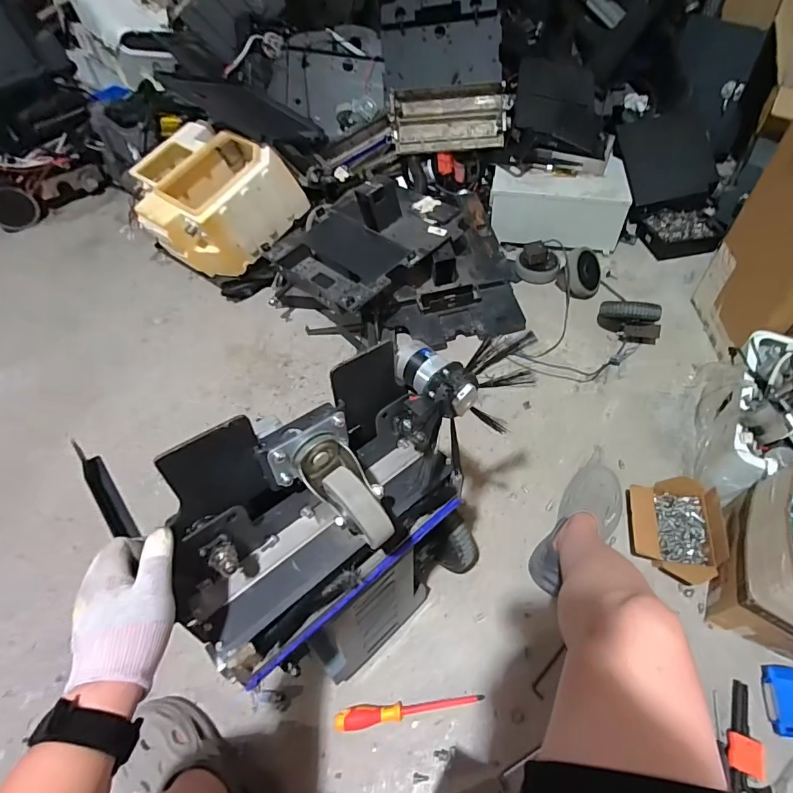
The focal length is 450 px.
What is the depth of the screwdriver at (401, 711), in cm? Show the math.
Edge pixels: (333, 726), (483, 695)
Real span across the view ≈ 26.8 cm
Span in the image = √((483 - 333)² + (726 - 695)²) = 153 px
Depth = focal length × real span / span in the image = 450 × 26.8 / 153 = 78.8 cm
